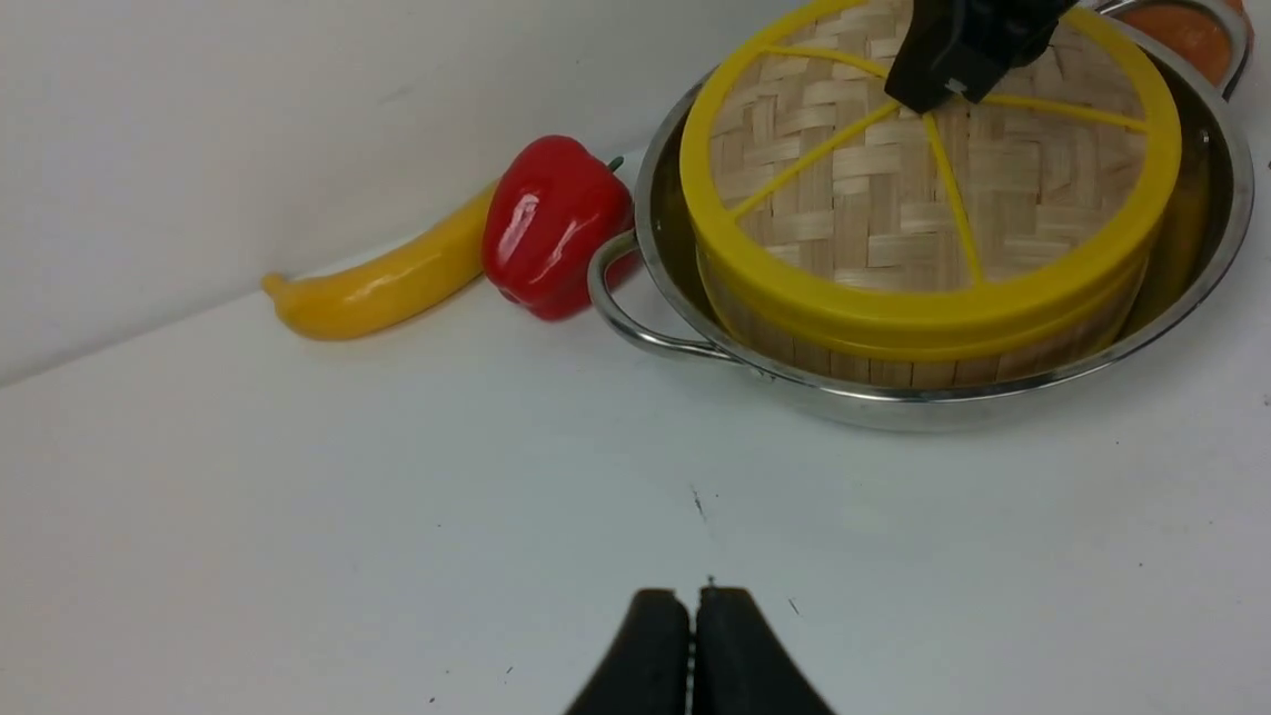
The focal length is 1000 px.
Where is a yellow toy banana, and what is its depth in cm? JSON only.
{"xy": [375, 289], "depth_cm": 55.3}
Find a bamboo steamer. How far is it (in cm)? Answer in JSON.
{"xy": [932, 360], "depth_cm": 41.7}
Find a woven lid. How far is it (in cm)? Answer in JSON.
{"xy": [899, 210], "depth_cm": 42.5}
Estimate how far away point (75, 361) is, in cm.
60.8
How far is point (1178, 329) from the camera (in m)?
0.487
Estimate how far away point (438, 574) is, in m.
0.475
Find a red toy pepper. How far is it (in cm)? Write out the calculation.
Position in the image: (554, 222)
Edge pixels: (513, 302), (591, 154)
Size in pixels = sqrt((591 - 513)^2 + (302 - 154)^2) = 167 px
Physical size: about 8.7 cm
Distance from the camera = focal length * physical size / size in pixels = 1000 * 8.7 / 167 = 52.1 cm
